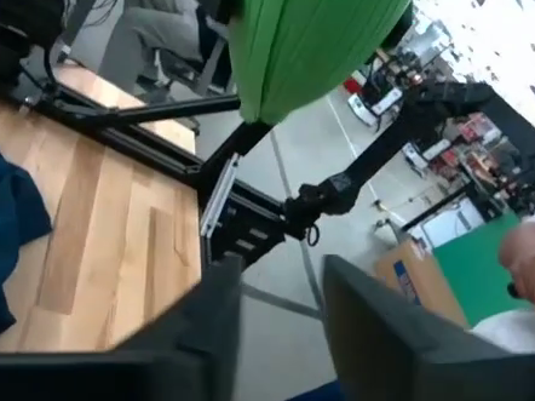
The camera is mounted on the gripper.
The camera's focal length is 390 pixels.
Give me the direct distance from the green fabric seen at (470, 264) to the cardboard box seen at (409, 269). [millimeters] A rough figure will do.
452mm
